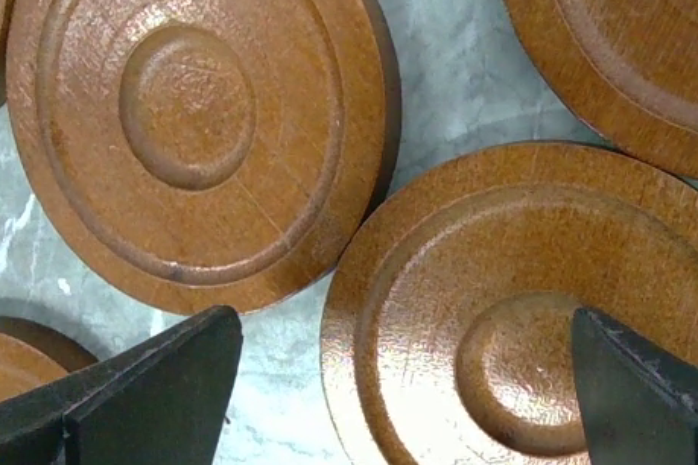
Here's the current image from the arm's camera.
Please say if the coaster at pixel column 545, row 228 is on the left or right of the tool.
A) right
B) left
A) right
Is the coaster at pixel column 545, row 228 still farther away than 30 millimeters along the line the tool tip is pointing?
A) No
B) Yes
A) No
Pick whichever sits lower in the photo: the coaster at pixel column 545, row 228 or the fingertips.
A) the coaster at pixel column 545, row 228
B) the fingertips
B) the fingertips
